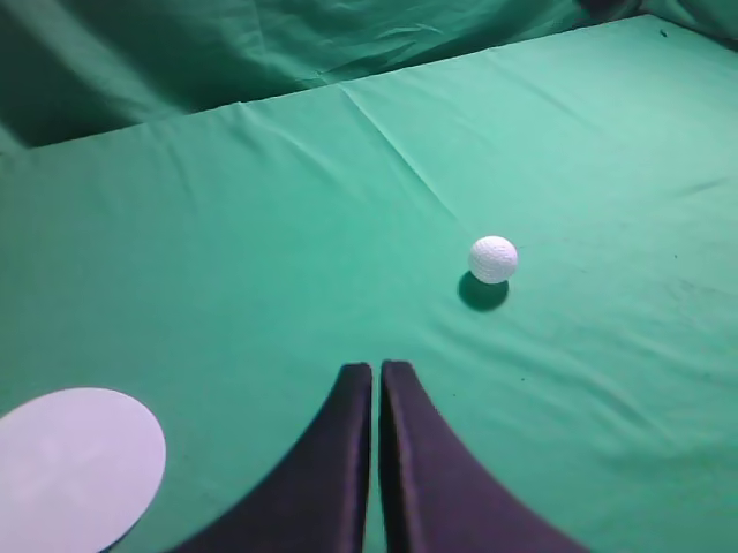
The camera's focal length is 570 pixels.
> Please tell me the depth of the flat pale plate at (73,467) as seen from the camera. (in inches)
14.1 in
> What depth does the camera see the point at (550,287) at in inches?
18.9 in
> Between the point at (620,228) and the point at (6,478), what's closest to the camera?
the point at (6,478)
> How big is the depth gap between the point at (511,107) and the point at (698,220) in inches?
6.0 in
